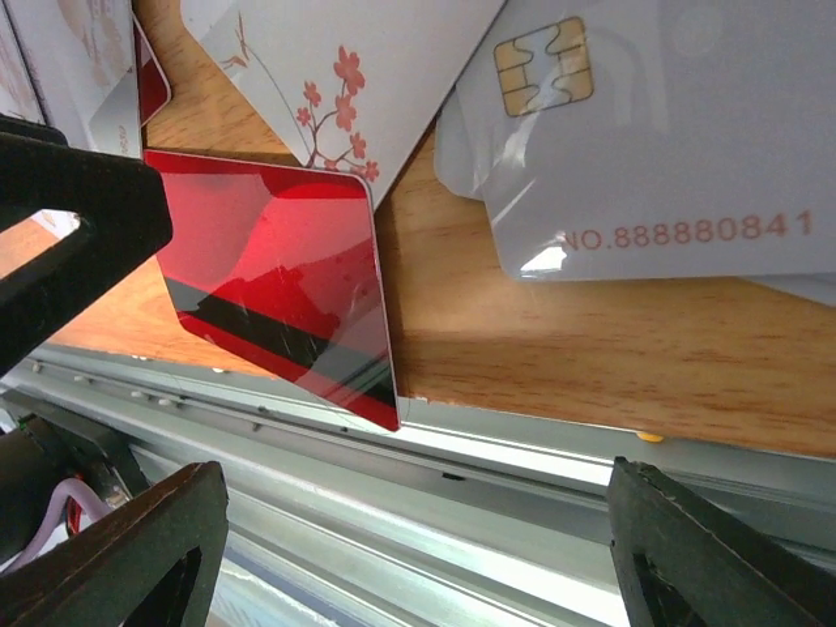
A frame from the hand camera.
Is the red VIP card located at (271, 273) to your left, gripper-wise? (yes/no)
Yes.

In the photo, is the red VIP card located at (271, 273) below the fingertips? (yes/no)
No.

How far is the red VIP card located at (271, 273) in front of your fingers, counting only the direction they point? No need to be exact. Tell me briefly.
It's 32 millimeters.

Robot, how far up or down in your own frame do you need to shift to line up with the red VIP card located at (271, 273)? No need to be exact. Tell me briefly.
Around 31 millimeters up, I think.

